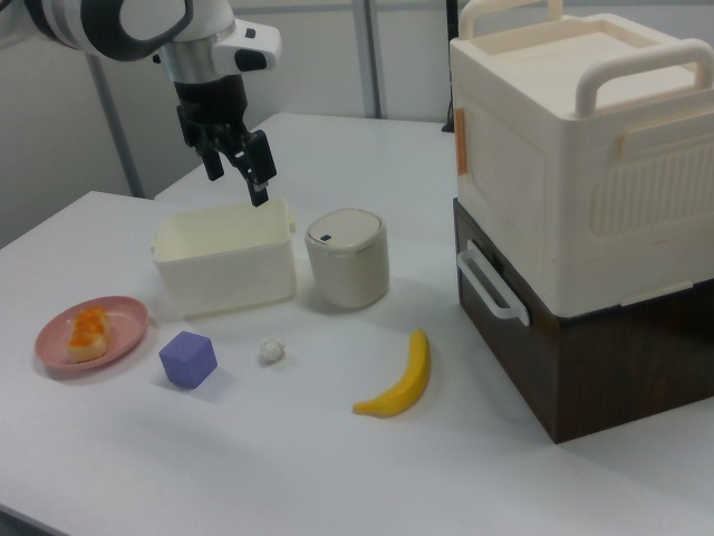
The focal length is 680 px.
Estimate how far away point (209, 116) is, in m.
0.756
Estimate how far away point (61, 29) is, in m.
0.626
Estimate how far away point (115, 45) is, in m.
0.615
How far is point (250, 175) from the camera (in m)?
0.801
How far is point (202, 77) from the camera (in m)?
0.719
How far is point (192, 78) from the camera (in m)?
0.719
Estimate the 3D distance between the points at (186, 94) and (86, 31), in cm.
15.3
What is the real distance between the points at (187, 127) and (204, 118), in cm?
9.6
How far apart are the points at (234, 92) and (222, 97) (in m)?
0.017
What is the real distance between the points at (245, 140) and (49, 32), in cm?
21.8
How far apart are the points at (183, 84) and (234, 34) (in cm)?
8.4
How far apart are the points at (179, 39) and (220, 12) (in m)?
0.051
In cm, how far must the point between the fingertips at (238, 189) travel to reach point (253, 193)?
5.4
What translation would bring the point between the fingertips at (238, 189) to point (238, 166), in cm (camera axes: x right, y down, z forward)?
1.2, -1.8, -6.9
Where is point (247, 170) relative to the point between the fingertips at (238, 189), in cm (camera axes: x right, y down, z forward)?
2.3, -1.4, -6.9
